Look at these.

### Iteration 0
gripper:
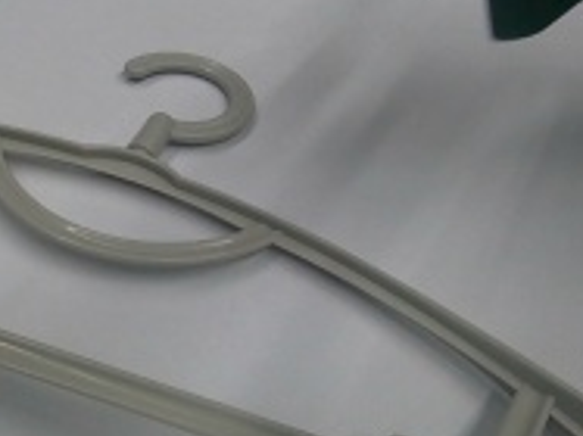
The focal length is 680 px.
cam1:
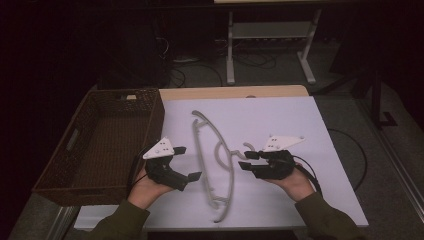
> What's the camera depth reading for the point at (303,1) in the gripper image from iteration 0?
38.6 centimeters
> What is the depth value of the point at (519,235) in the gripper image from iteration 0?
29.0 centimeters

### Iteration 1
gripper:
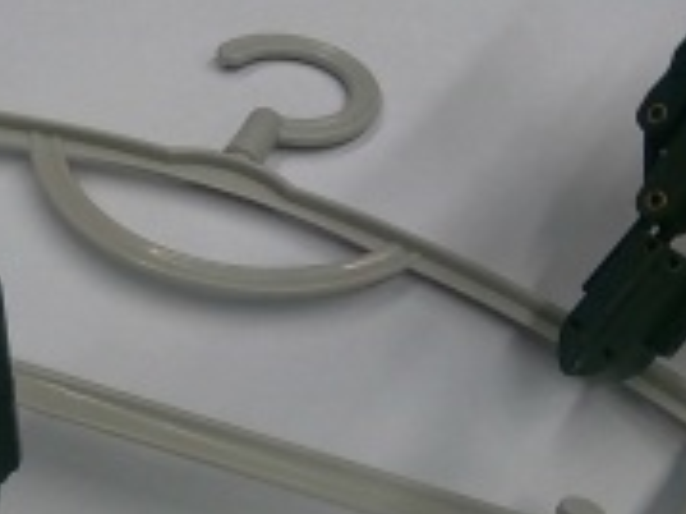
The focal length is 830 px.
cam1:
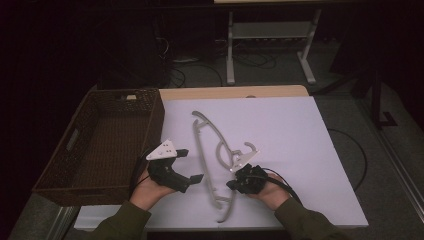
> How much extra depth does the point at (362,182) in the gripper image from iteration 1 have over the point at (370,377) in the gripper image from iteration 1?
5.3 centimeters
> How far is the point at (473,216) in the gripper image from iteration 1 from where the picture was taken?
27.3 centimeters
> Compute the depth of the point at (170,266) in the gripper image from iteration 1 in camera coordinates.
24.1 centimeters
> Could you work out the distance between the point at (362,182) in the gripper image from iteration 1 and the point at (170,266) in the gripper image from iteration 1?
7.3 centimeters
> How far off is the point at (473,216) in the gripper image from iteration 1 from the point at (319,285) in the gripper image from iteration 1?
6.2 centimeters
